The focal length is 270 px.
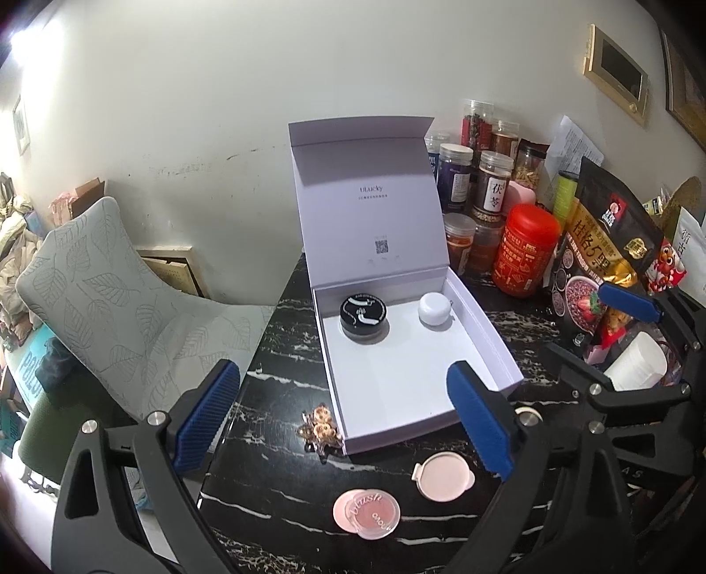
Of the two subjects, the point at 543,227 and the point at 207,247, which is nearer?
the point at 543,227

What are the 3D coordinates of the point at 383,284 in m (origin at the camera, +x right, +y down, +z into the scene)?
(0.058, 0.001, 0.406)

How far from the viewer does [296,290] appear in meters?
0.473

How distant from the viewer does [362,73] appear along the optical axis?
1.311 feet

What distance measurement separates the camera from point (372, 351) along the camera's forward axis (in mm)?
367

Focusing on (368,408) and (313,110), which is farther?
(313,110)

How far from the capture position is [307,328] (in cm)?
40.8

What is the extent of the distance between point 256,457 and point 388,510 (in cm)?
16.1

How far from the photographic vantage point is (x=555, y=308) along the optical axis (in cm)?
37.8

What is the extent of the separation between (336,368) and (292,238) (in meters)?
0.424

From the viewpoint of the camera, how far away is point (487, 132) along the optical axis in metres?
0.391

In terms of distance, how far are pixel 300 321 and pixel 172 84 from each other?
0.660m

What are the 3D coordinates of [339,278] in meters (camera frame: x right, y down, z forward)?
(-0.008, -0.006, 0.390)

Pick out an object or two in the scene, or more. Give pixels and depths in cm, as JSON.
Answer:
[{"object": "pale pink round compact", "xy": [445, 476], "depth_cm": 21.7}, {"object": "black round jar", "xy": [363, 317], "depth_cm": 37.4}, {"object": "open white gift box", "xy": [493, 340], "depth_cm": 31.6}, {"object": "small white round case", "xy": [436, 309], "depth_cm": 37.5}, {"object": "red canister", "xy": [527, 249], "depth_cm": 36.4}, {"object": "leaf-patterned chair", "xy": [115, 309], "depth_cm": 55.2}]

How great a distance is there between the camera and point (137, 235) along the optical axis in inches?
30.78

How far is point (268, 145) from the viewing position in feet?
1.746

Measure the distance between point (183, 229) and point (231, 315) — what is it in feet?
1.035
